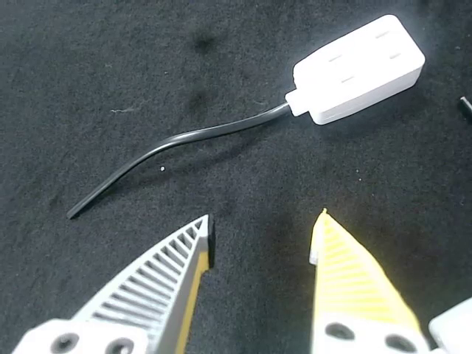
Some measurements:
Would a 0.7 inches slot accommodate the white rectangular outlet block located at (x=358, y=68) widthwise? no
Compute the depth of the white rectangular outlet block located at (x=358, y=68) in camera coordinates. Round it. It's roughly 6 inches from the lens.
